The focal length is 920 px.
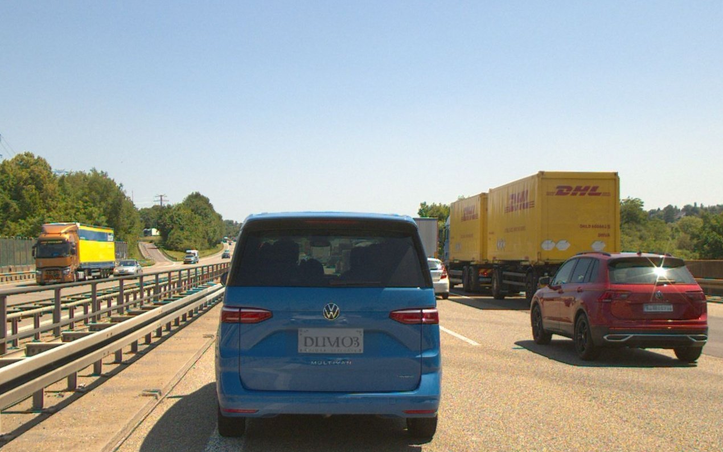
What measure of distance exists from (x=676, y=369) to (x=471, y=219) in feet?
86.6

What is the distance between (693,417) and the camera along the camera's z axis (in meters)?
9.08

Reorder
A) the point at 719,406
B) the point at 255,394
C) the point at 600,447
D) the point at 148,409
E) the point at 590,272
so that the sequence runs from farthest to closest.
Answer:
the point at 590,272 → the point at 719,406 → the point at 148,409 → the point at 600,447 → the point at 255,394

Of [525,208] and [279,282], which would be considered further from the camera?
[525,208]

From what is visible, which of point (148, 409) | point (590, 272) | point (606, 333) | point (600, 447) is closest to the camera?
point (600, 447)

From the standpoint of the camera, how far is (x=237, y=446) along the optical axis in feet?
23.7

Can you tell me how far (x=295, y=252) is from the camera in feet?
27.7

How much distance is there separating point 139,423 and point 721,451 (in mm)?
4977

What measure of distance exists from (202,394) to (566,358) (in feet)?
21.2

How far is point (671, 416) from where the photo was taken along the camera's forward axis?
918 cm

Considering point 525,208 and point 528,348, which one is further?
point 525,208

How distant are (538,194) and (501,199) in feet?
16.9

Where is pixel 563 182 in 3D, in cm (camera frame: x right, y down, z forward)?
(623, -128, 2877)

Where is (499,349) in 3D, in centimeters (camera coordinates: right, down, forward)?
(234, 201, 1570)

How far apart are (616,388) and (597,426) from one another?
9.04 ft

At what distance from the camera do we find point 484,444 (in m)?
7.59

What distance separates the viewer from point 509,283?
3451 cm

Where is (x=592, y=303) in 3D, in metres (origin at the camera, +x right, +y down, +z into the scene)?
(3.49, 1.11, 14.06)

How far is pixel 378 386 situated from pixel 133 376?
4.96 meters

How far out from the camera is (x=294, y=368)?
711cm

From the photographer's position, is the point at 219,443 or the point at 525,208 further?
the point at 525,208

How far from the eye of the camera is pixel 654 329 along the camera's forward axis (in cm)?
1354

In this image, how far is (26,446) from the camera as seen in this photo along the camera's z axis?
6.86 meters
